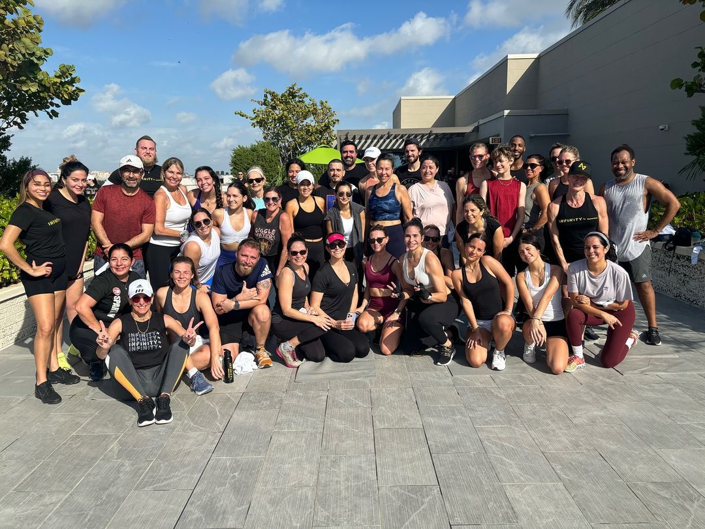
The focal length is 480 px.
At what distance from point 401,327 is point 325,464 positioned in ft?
6.72

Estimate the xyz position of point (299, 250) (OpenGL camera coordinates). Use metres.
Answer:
(-0.49, 0.13, -4.54)

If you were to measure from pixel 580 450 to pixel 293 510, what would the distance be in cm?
175

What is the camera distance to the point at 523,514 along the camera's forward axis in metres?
2.39

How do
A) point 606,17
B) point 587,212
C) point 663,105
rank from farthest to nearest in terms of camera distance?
point 606,17 → point 663,105 → point 587,212

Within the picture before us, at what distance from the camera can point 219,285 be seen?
4.66 meters

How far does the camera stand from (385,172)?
5.12 metres

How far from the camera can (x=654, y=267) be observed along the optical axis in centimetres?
702

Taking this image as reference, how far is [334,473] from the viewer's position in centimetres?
277

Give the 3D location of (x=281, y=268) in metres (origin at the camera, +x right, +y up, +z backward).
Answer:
(-0.76, -0.05, -5.15)

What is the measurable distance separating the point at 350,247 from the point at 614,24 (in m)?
12.7

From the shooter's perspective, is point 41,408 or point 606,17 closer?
point 41,408

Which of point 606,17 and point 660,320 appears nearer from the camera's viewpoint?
point 660,320

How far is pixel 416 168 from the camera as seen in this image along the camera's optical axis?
599cm

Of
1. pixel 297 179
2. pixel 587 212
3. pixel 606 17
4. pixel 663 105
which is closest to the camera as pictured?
pixel 587 212

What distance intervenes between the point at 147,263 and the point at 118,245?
81 centimetres

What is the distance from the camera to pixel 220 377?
4102 millimetres

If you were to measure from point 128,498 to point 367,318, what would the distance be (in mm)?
2628

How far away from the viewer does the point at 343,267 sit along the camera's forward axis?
15.5 ft

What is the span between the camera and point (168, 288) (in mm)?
4109

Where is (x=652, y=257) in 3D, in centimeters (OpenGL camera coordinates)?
(442, 10, -715)

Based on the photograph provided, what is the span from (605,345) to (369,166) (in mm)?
3262

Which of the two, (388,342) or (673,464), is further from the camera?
(388,342)
